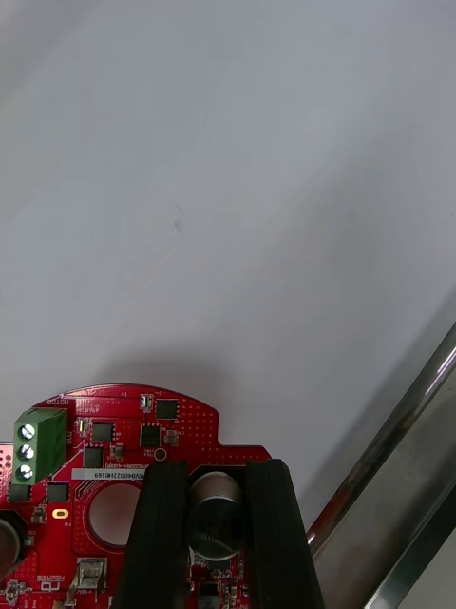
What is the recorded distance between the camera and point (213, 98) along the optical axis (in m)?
0.139

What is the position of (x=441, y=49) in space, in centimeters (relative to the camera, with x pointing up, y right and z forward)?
(10.0, 9.0, 15.0)

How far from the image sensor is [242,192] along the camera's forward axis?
0.462ft

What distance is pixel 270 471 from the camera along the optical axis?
98 millimetres

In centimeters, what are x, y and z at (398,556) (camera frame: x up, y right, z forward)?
(-8.6, 6.0, 12.2)

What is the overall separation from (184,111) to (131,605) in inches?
5.58

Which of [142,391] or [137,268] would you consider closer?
[142,391]

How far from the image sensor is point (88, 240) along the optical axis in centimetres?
13.4

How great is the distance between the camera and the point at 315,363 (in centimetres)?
14.6

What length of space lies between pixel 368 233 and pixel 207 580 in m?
0.131

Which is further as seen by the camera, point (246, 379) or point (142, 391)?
point (246, 379)

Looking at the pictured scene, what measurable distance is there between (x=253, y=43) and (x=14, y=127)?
9.3 cm

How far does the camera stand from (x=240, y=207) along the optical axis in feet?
0.462

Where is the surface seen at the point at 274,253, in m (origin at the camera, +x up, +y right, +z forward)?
(0.016, 0.021, 0.143)

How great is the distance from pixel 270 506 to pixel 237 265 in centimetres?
8.1

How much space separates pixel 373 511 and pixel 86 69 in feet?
0.624

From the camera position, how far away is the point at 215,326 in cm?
14.0

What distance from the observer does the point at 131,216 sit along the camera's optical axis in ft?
0.444

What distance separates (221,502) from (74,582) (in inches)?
2.18

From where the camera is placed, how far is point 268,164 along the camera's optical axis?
0.465ft
